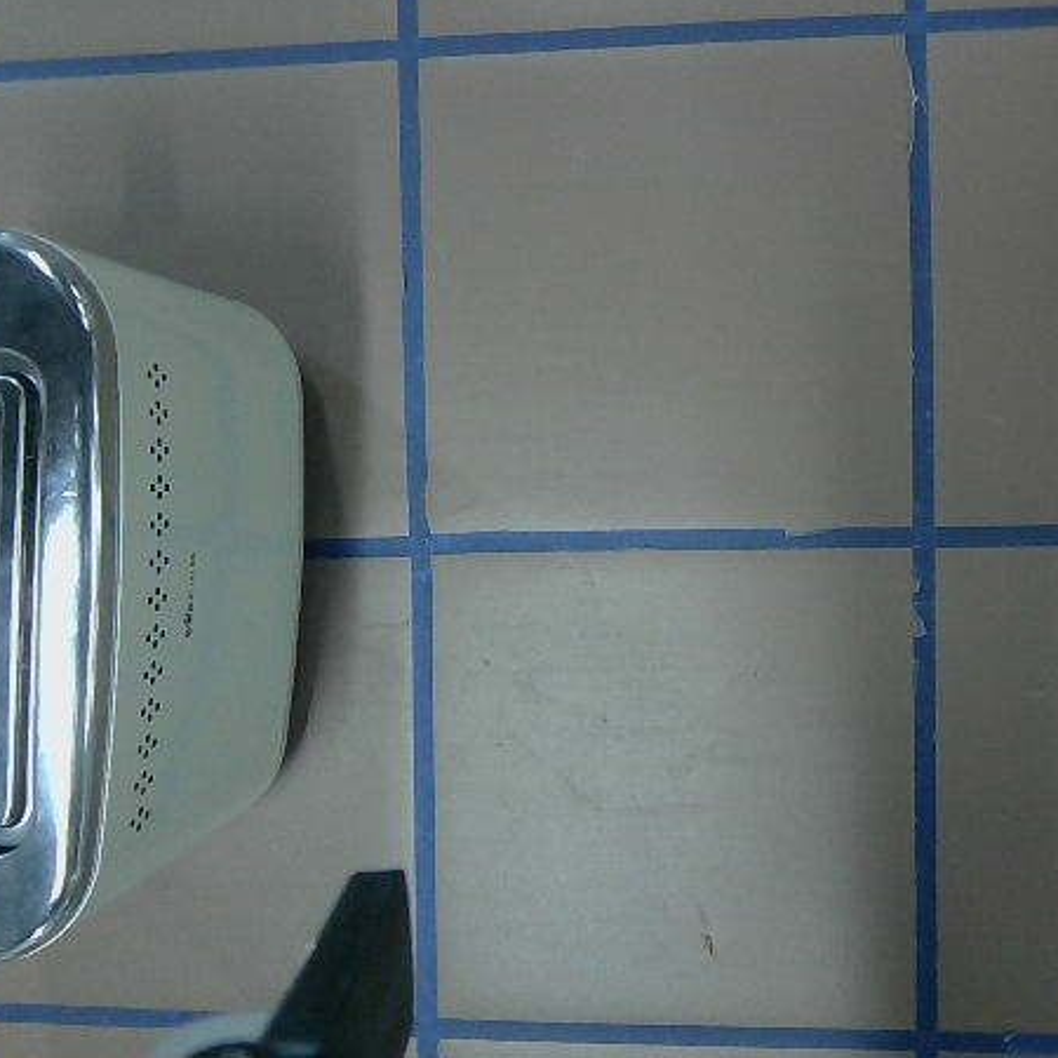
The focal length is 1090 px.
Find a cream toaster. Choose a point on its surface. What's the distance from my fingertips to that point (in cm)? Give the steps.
Where the fingertips would meet: at (735, 889), depth ≈ 16.0 cm
Cream toaster: at (57, 661), depth ≈ 36.1 cm
Forward = object depth - fingertip depth = 36.1 - 16.0 = 20.1 cm
Right of the fingertips ≈ -20.9 cm
Down from the fingertips ≈ -0.3 cm
Distance = √(forward² + right² + down²) = √(20.1² + (-20.9)² + (-0.3)²) = 29.0 cm
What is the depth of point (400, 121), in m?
0.522
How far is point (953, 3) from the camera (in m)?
0.502
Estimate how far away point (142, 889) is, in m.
0.540
